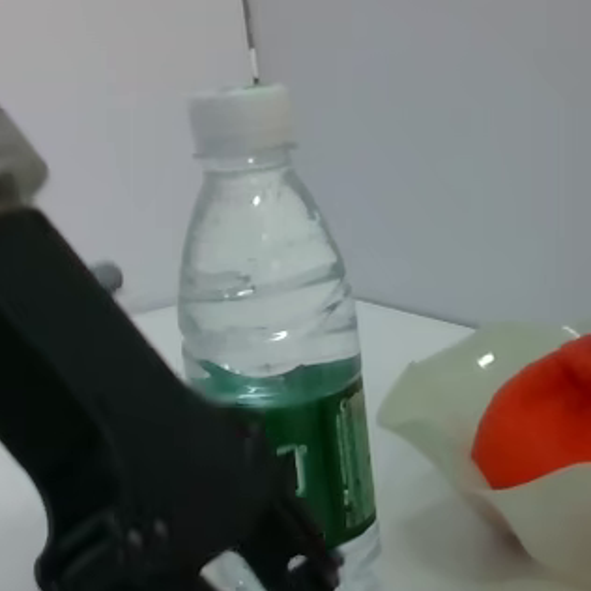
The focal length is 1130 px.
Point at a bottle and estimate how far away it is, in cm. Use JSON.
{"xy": [266, 307], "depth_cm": 35.8}
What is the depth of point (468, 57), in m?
0.680
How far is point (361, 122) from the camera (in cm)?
79.1
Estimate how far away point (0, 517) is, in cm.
52.1
